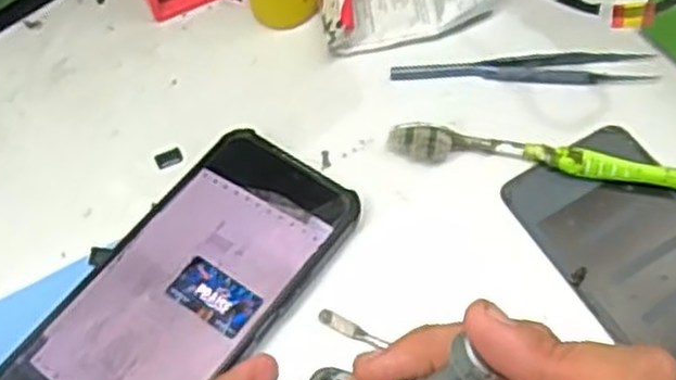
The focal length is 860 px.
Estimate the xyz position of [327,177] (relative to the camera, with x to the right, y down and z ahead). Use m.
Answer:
(-0.005, -0.006, 0.398)

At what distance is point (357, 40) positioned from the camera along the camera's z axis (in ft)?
1.482

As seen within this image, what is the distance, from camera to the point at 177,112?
441 millimetres

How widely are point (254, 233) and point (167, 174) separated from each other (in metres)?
0.064

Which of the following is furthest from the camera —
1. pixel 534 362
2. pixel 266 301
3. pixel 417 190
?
pixel 417 190

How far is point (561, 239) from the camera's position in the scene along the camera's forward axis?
389 mm

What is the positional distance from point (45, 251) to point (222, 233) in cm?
8.6

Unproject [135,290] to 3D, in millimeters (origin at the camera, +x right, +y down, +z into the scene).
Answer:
(-87, 43, 373)

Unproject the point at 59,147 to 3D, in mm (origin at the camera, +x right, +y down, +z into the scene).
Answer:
(-138, -21, 435)

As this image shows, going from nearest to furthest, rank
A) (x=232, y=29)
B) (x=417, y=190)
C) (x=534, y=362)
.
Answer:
(x=534, y=362)
(x=417, y=190)
(x=232, y=29)

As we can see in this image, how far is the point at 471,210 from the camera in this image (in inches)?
15.80

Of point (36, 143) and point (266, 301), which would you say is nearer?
point (266, 301)

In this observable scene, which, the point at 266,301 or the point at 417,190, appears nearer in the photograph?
the point at 266,301

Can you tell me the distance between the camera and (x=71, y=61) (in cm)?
46.5

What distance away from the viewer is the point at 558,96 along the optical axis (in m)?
0.430

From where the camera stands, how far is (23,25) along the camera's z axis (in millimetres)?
479

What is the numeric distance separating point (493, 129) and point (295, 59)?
111 mm

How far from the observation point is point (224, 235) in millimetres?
387

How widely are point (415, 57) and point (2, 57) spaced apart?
0.220m

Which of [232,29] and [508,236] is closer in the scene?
[508,236]

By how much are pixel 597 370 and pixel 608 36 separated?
0.924 ft

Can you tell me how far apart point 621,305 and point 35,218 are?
27.3 cm

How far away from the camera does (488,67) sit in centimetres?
43.9
